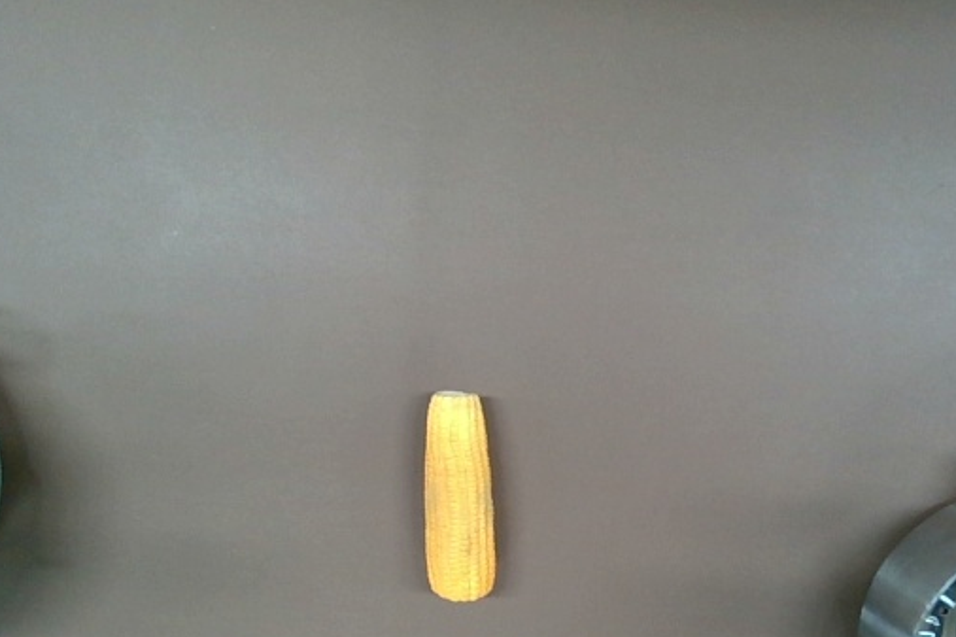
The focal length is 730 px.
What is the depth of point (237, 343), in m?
0.552
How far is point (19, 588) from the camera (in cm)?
58.5
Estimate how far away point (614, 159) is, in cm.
52.6
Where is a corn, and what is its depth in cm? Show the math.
Location: (461, 543)
Edges: (460, 394), (460, 600)
Span in the image = 600 - 394 = 206 px
Real span ≈ 15.0 cm
Depth = focal length * real span / span in the image = 730 * 15.0 / 206 = 53.2 cm
